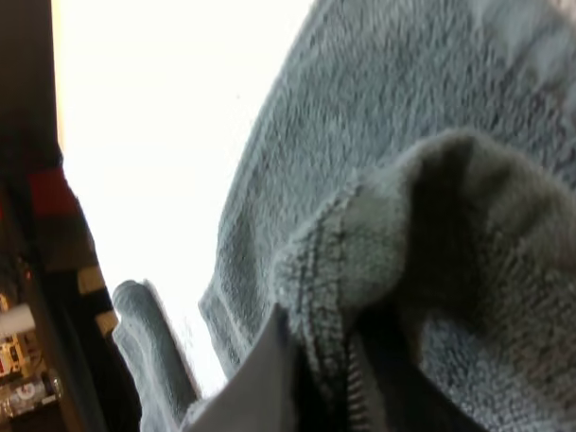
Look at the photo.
(1) From where the camera stands, is the point at (257, 97) or the point at (298, 10) closer? Answer in a sentence.
Solution: Weighing the point at (257, 97) against the point at (298, 10) for camera distance, the nearer is the point at (298, 10).
(2) depth from camera for the point at (285, 50)
Answer in a sentence.
Solution: The point at (285, 50) is at a depth of 19.1 centimeters.
(3) From where this photo was taken, how far away is the point at (216, 22)? Answer in a sentence.
Solution: In camera coordinates, the point at (216, 22) has a depth of 22.3 centimeters.
(4) Taking depth into account, what's the distance between the point at (298, 10) and the point at (216, 22)? Reply in plain English.
Solution: Straight-line distance, the point at (298, 10) to the point at (216, 22): 5.6 centimeters.
